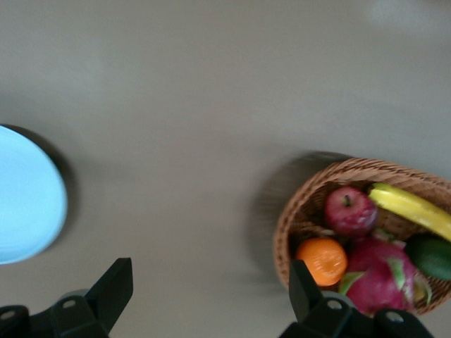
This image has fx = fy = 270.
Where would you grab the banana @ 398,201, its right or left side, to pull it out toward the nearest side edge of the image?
right
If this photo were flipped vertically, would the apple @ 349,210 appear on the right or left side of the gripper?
right
